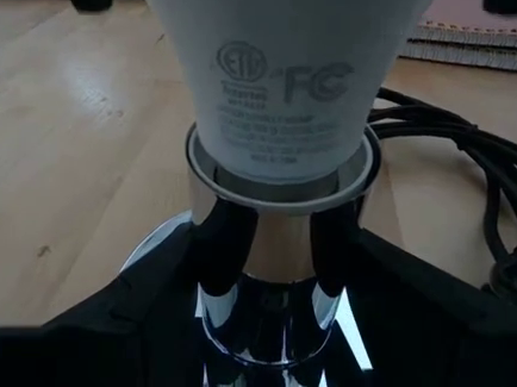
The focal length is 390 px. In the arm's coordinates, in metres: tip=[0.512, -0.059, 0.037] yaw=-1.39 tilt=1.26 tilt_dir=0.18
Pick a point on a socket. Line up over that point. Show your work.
Socket: at (275, 304)
Spot straight below the gripper: (261, 318)
Error right in the picture ≈ 0.000 m
Error up in the picture ≈ -0.021 m, ignoring height (the point only appears above the landing spot because of the viewpoint)
Picture right, in the arm's axes = (cos(yaw), sin(yaw)) = (cos(-1.39), sin(-1.39)) = (0.180, -0.984)
Picture up, in the arm's axes = (-sin(yaw), cos(yaw)) = (0.984, 0.180)
Move = error right · picture right + error up · picture up = 0.000 · (0.180, -0.984) + (-0.021) · (0.984, 0.180) = (-0.021, -0.004) m
Target = tip + move = (0.512, -0.059) + (-0.021, -0.004) = (0.491, -0.063) m
Distance to move = √((-0.021)² + (-0.004)²) = 0.021 m
Already lined up (within 0.02 m)? 0.021 ≥ 0.02, so no
